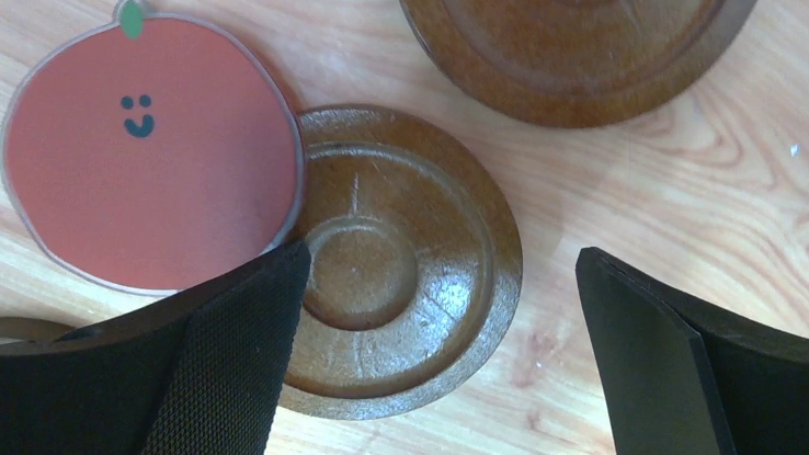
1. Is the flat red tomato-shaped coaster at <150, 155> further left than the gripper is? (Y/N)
Y
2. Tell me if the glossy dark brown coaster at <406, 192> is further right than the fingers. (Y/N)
N
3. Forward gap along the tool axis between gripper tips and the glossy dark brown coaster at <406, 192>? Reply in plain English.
Measured along the approach axis, the fingertips are short of the glossy dark brown coaster at <406, 192> by 1.5 cm.
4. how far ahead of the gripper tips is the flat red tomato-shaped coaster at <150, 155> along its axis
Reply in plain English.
Depth-wise, along the approach, the flat red tomato-shaped coaster at <150, 155> lies in front of the fingers by 1.7 cm.
